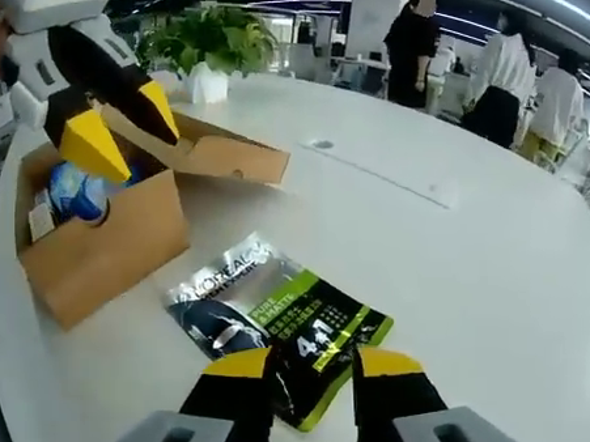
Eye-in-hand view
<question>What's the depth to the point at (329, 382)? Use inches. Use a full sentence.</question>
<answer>The depth at the point at (329, 382) is 6.5 inches.</answer>
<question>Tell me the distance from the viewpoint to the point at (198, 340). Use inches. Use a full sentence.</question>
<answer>The point at (198, 340) is at a depth of 7.3 inches.</answer>
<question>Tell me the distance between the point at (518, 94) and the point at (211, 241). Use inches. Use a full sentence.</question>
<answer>The straight-line distance between the point at (518, 94) and the point at (211, 241) is 80.6 inches.</answer>
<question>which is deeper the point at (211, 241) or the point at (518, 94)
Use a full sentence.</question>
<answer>Checking the point at (211, 241) against the point at (518, 94), the farther from the camera turns out to be the point at (518, 94).</answer>
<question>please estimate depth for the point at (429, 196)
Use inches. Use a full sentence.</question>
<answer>From the lens, the point at (429, 196) is about 15.0 inches away.</answer>
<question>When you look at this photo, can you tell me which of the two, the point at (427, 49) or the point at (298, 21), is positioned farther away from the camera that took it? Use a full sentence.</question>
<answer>Given the point at (427, 49) and the point at (298, 21), the farther one from the lens is the point at (298, 21).</answer>
